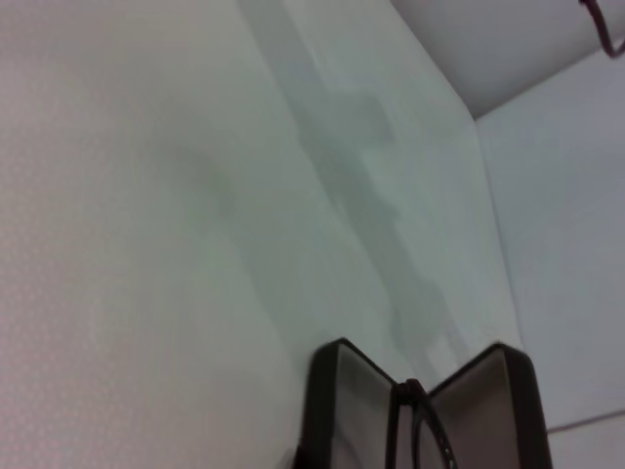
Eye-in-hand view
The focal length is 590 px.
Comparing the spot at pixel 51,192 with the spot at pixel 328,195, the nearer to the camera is the spot at pixel 51,192.
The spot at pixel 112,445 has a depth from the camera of 14.2 centimetres.
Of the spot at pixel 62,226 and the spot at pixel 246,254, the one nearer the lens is the spot at pixel 62,226.
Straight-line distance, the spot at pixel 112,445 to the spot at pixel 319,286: 11.3 centimetres.
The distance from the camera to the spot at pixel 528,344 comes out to 45.3 centimetres.
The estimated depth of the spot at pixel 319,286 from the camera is 24.0 centimetres.
